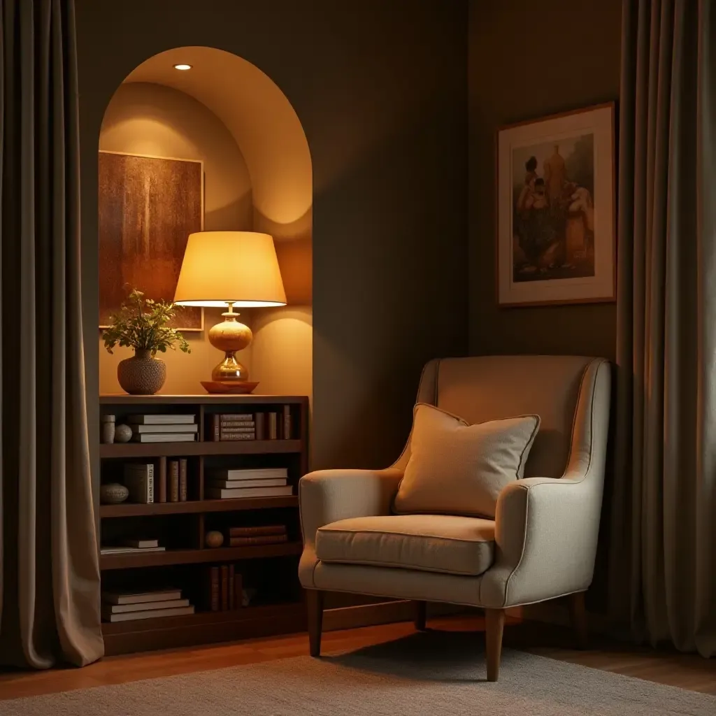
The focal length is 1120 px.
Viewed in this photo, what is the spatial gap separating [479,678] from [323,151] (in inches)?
82.2

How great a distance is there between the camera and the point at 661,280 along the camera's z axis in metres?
3.86

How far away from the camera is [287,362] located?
448cm

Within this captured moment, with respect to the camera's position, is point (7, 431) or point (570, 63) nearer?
point (7, 431)

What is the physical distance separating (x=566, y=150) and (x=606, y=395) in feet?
3.45

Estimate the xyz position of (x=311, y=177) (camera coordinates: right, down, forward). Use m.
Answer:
(-0.18, -0.70, 4.34)

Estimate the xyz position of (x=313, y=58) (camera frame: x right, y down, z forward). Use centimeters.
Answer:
(-17, -117, 437)

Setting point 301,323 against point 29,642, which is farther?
point 301,323

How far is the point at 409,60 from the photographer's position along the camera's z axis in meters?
4.65

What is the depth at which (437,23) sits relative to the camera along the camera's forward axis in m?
4.75

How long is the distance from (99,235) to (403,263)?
4.03ft

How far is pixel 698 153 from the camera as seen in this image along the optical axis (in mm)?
3760

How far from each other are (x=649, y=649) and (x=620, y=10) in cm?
233

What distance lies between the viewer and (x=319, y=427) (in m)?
4.32

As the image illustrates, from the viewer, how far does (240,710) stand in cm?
306

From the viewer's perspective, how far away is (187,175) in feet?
15.0

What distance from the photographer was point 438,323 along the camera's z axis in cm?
473

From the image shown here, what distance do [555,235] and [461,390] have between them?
0.76m

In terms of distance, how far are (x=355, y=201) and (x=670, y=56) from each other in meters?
1.31

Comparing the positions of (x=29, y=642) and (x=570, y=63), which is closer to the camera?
(x=29, y=642)

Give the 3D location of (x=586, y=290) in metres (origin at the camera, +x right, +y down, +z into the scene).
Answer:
(0.88, -0.26, 4.33)
